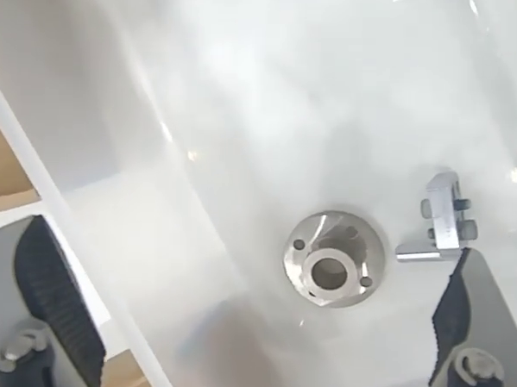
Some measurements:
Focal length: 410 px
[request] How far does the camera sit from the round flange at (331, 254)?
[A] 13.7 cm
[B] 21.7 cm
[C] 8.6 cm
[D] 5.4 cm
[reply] B
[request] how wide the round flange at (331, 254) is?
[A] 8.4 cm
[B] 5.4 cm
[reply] B
